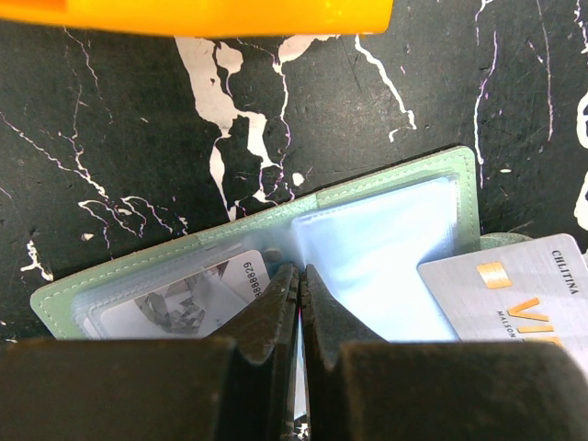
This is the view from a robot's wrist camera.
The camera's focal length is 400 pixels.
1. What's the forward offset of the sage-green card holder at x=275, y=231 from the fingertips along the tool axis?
Roughly 0.6cm
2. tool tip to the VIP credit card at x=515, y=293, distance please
Roughly 7.8cm
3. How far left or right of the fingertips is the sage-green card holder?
Left by 0.8cm
